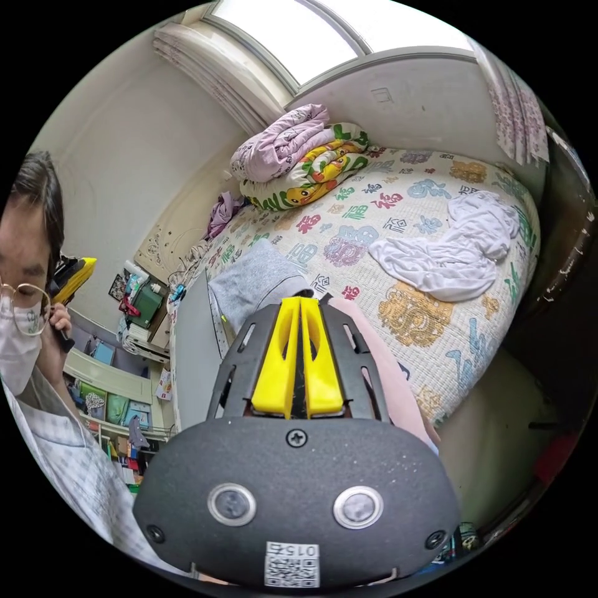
farther from viewpoint pixel [298, 281] vs pixel [431, 378]	pixel [298, 281]
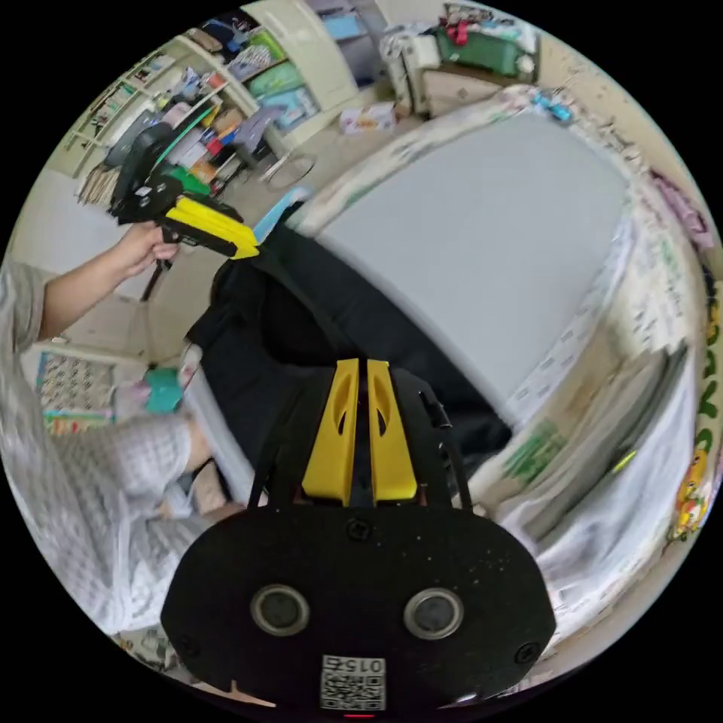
farther from viewpoint pixel [322, 449] vs pixel [399, 274]	pixel [399, 274]
